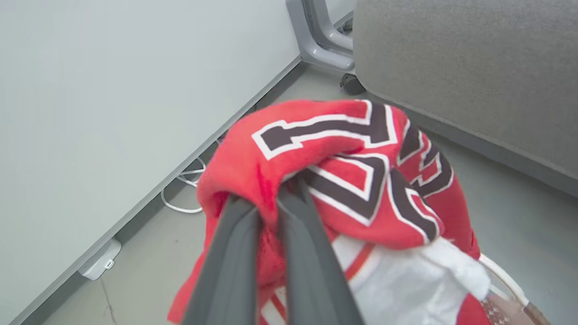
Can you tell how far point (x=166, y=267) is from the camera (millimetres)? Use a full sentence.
Point (x=166, y=267) lies at roughly 606 millimetres from the camera.
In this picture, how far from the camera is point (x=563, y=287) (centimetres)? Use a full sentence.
Point (x=563, y=287) has a depth from the camera of 40.6 centimetres.
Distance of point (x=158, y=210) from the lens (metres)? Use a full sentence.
From the lens, point (x=158, y=210) is about 0.698 metres away.
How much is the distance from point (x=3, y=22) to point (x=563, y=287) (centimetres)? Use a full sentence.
As the crow flies, point (x=3, y=22) to point (x=563, y=287) is 84.6 centimetres.
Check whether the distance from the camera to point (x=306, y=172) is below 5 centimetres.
no
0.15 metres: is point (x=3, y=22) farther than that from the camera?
yes
